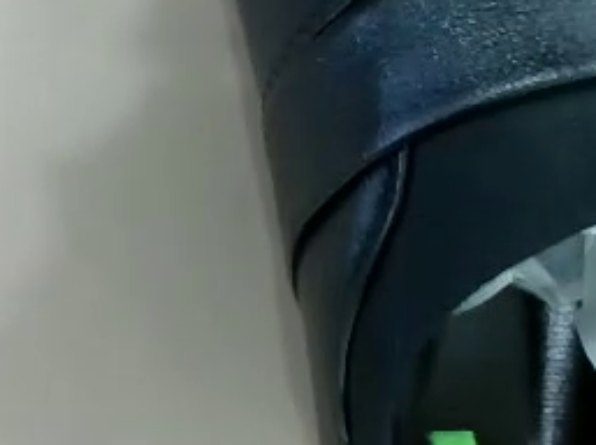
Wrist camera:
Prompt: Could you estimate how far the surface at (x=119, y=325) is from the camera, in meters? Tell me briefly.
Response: The surface at (x=119, y=325) sits 0.197 metres from the camera.

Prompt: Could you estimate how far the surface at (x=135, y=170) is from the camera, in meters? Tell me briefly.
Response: The surface at (x=135, y=170) sits 0.188 metres from the camera.

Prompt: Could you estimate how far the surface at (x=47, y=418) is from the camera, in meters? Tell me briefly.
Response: The surface at (x=47, y=418) sits 0.200 metres from the camera.

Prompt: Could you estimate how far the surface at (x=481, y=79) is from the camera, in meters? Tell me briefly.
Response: The surface at (x=481, y=79) sits 0.107 metres from the camera.

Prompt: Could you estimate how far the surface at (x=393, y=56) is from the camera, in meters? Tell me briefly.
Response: The surface at (x=393, y=56) sits 0.111 metres from the camera.

